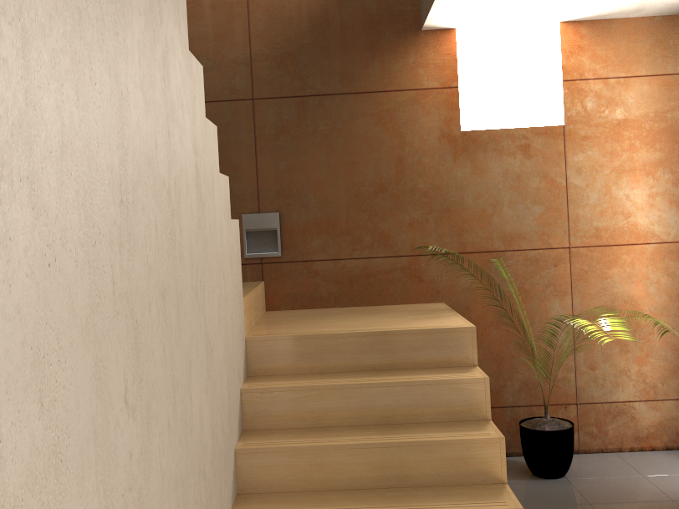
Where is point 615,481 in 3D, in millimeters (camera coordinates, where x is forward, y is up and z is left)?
(3966, -1187, -1441)

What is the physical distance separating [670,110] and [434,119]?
136 cm

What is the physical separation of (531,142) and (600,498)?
1.96 meters

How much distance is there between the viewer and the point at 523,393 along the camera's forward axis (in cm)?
442

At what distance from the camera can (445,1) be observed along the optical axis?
377 centimetres

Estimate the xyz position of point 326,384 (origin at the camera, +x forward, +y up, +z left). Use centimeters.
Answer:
(315, -55, 6)

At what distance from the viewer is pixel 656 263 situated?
4.39 m

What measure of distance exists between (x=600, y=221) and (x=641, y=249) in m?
0.29

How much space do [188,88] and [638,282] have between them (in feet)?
10.2

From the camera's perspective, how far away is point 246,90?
171 inches

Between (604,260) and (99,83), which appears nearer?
(99,83)

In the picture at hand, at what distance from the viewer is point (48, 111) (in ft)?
3.76

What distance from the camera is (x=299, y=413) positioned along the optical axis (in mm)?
3155

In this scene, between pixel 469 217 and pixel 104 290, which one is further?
pixel 469 217

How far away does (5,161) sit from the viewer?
0.98 m

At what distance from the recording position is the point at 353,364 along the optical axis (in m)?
3.40

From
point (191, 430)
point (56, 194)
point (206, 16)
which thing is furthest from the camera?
point (206, 16)

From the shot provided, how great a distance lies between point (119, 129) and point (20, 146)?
51cm

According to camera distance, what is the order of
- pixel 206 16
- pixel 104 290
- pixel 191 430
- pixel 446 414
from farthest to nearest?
pixel 206 16, pixel 446 414, pixel 191 430, pixel 104 290

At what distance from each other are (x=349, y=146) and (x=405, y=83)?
19.3 inches

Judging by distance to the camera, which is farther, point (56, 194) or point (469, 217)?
point (469, 217)

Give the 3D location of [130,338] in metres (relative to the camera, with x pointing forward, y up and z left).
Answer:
(1.54, -0.18, 0.44)

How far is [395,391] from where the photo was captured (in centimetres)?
315
